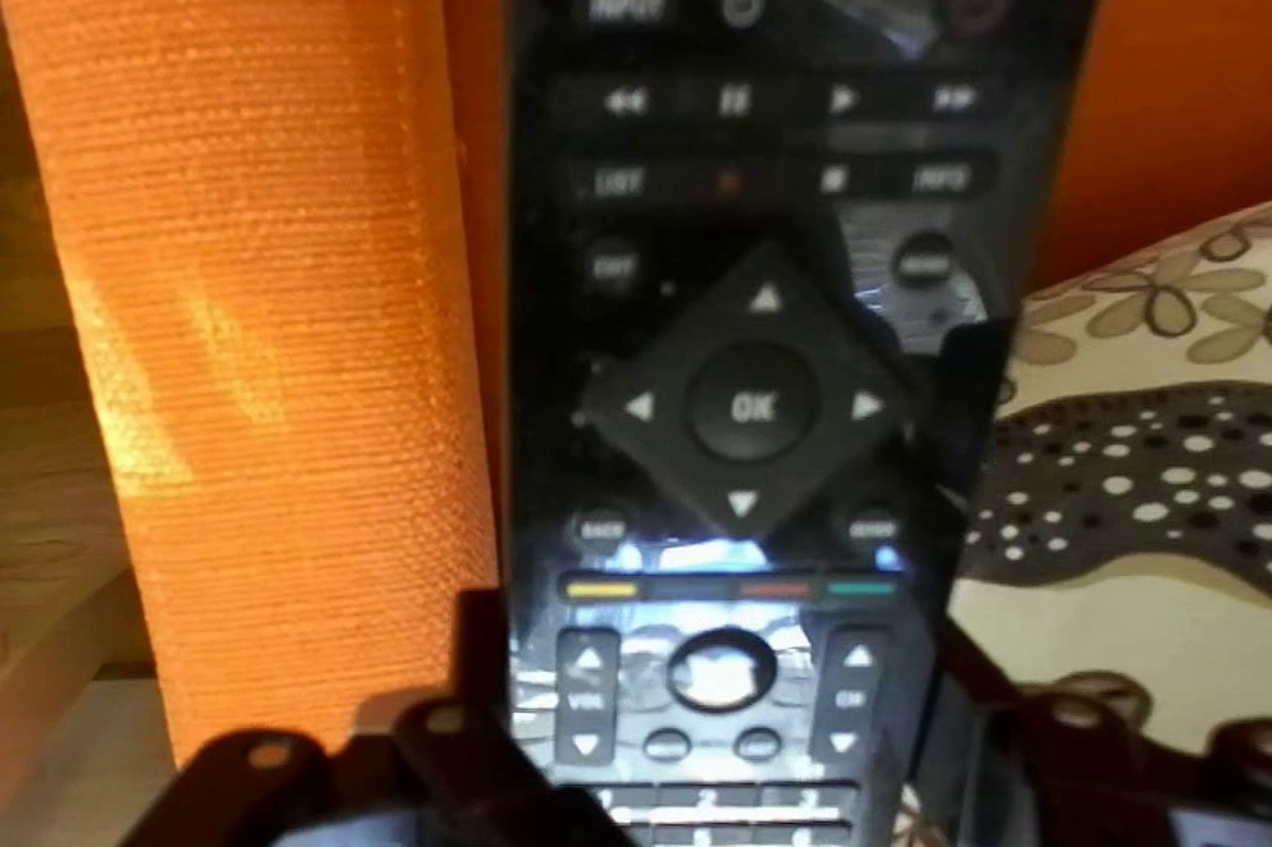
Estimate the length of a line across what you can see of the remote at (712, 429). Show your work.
Physical span ~ 5.5 cm
Edge pixels: (511, 429), (986, 429)
Apparent span = 986 - 511 = 475 px
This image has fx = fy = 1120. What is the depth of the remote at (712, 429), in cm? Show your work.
Depth = focal length * physical span / apparent span = 1120 * 5.5 / 475 = 13.0 cm
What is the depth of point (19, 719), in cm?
57.1
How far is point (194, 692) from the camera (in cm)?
26.9
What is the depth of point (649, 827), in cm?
15.6
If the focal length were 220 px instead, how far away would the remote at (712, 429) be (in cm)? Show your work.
Depth = focal length * physical span / apparent span = 220 * 5.5 / 475 = 2.5 cm
